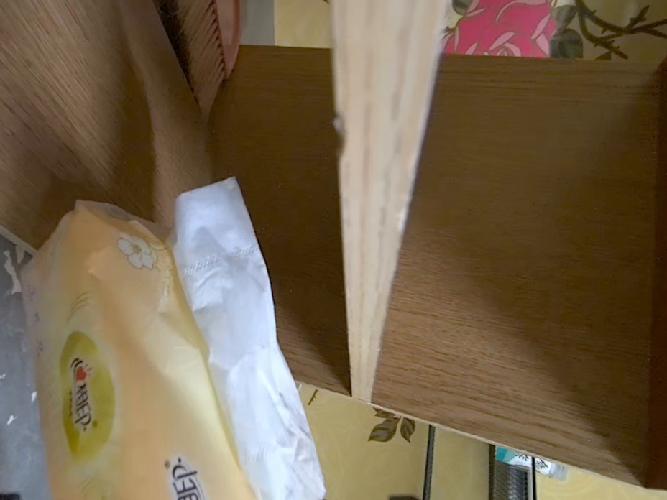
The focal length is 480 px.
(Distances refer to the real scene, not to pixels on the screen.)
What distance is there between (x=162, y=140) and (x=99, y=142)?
2.71 inches

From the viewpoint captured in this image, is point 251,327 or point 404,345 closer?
point 251,327

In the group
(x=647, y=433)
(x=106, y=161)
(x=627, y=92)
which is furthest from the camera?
(x=627, y=92)

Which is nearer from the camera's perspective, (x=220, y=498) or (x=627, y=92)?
(x=220, y=498)

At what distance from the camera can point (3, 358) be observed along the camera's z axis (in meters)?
0.206

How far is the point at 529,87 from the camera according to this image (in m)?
0.407

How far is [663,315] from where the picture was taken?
0.331 meters

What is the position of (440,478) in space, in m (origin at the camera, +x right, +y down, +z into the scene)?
(0.156, 0.342, 0.850)

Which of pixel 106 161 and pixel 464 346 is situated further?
pixel 464 346

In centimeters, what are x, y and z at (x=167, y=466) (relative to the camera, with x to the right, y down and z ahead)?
(-5.2, 6.5, 14.4)

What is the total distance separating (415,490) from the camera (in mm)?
831

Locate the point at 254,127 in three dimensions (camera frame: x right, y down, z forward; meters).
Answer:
(-0.068, -0.097, 0.404)

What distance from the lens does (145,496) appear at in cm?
14.1

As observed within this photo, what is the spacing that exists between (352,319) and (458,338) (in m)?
0.200

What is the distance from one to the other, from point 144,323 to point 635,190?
33.3 cm

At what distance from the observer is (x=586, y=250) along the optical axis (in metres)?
0.359

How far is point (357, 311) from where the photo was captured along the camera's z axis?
0.143 metres

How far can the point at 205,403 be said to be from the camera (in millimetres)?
153

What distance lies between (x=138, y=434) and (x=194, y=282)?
50mm

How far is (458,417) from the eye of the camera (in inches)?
12.72

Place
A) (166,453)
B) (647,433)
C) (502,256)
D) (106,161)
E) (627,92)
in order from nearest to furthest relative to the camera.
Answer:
(166,453), (106,161), (647,433), (502,256), (627,92)

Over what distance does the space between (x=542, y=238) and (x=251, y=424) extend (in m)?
0.264

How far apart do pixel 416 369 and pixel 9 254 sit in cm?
25.1
